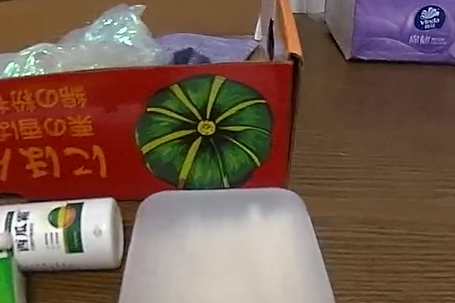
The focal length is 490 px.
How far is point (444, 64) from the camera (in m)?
0.384
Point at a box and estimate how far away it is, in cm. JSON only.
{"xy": [381, 16], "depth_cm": 35.4}
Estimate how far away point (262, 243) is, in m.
0.138
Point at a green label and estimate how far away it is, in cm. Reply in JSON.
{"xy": [64, 218], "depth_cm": 18.4}
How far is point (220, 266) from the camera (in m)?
0.130
